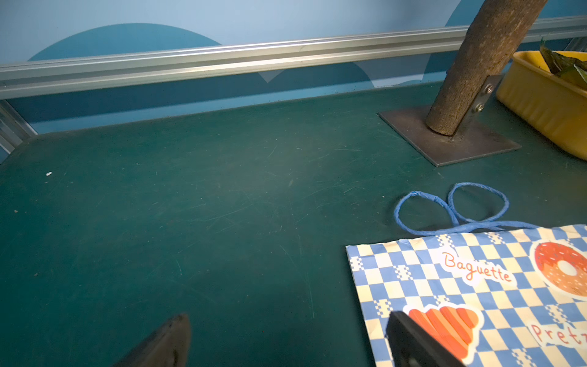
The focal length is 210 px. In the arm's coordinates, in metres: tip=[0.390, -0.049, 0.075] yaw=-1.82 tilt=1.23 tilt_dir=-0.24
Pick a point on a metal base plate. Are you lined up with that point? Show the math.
Metal base plate: pixel (480, 142)
Where the gripper would land if it went straight down: (292, 340)
Offset right in the picture ≈ 0.255 m
Offset up in the picture ≈ 0.206 m
Picture right, in the arm's axes = (cos(yaw), sin(yaw)) = (cos(-1.82), sin(-1.82)) = (-0.247, -0.969)
Picture up, in the arm's axes = (-sin(yaw), cos(yaw)) = (0.969, -0.247)
Move = offset right × picture right + offset up × picture up = 0.255 × (-0.247, -0.969) + 0.206 × (0.969, -0.247) = (0.137, -0.298) m
Goal = tip + move = (0.390, -0.049) + (0.137, -0.298) = (0.527, -0.347) m
Length of the move = √(0.137² + (-0.298)²) = 0.328 m
Lined up (within 0.02 m)? 0.328 ≥ 0.02, so no
